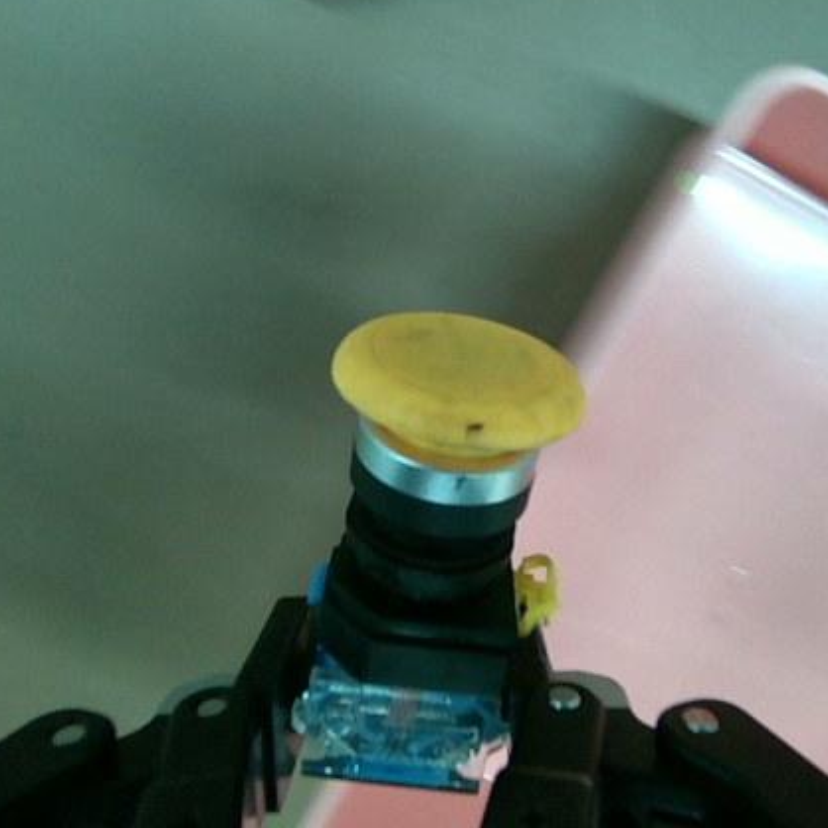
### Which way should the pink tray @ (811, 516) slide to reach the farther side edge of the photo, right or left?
left

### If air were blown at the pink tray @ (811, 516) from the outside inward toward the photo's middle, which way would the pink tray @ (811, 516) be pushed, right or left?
left

